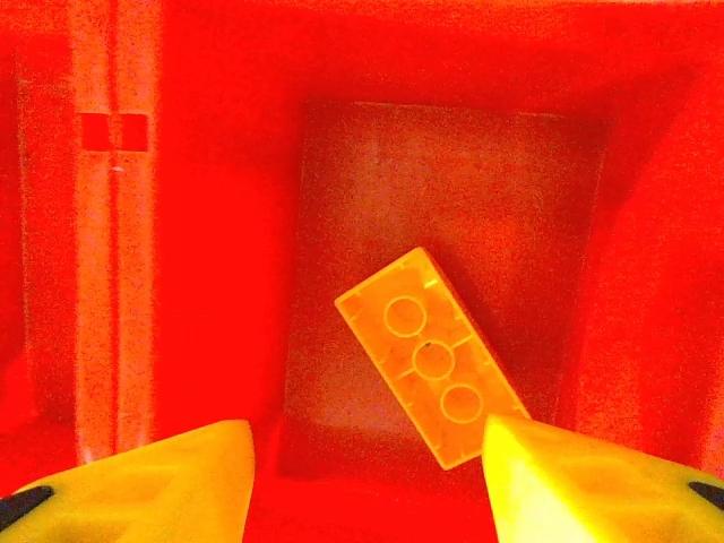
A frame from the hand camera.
**Measure the straight-line distance from the spot at (x=483, y=203) to the spot at (x=321, y=355). Report lengths in mm.**
About 79 mm.

**How far back from the lens is the spot at (x=321, y=355), in mm?**
About 164 mm.

**the depth at the spot at (x=296, y=105), in mm?**
About 141 mm.

**Note to self: check how much farther the spot at (x=32, y=473) is from the camera than the spot at (x=154, y=240). Report lengths in mm.**
About 78 mm.

**I want to know how far the spot at (x=154, y=240) is from the spot at (x=32, y=473). Report lengths in mm.**
About 141 mm.

**the depth at the spot at (x=292, y=395), in mm?**
About 170 mm.

